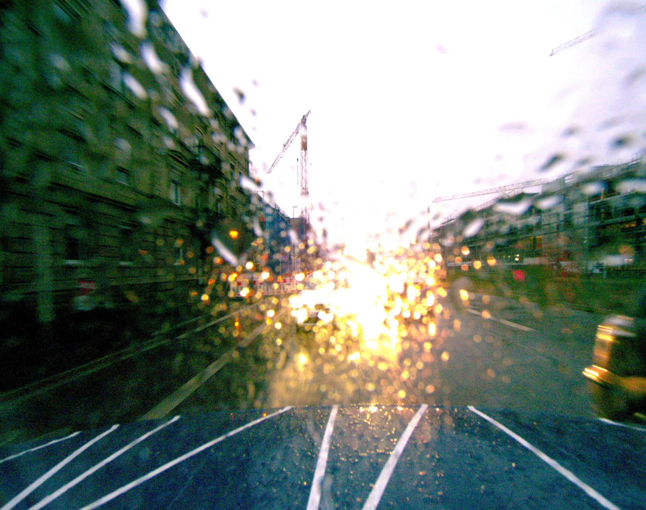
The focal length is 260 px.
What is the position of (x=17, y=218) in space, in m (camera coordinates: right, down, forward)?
(-8.97, -1.04, 8.34)

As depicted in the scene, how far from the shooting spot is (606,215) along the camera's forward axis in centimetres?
4362

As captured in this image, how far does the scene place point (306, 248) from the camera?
40.2 metres

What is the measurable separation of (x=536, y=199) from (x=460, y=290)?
6463 cm

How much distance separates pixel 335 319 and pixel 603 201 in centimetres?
6217

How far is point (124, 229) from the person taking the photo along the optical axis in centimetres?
1257

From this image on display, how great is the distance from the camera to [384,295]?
34.9 feet

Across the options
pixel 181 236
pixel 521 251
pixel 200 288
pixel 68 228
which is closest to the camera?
pixel 68 228

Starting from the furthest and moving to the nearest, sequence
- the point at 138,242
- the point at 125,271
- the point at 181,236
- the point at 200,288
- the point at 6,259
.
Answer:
the point at 200,288, the point at 181,236, the point at 138,242, the point at 125,271, the point at 6,259

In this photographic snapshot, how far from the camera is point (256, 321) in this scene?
14.5 metres

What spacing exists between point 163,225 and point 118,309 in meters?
5.45

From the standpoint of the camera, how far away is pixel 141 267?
42.8ft

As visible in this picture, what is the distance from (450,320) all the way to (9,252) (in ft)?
42.0

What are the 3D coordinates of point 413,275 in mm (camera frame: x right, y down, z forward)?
(3366, 801, 9560)

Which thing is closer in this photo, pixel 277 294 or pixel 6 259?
pixel 6 259

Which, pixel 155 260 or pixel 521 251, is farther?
pixel 521 251

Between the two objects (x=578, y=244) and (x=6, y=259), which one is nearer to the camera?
(x=6, y=259)

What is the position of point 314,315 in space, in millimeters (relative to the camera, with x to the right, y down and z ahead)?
(-195, 1422, 6052)

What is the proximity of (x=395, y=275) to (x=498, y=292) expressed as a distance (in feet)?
21.9

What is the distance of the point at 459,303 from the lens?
10157 millimetres

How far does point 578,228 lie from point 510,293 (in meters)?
55.7

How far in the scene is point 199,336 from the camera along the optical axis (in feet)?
23.4

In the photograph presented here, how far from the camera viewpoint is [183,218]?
54.9ft
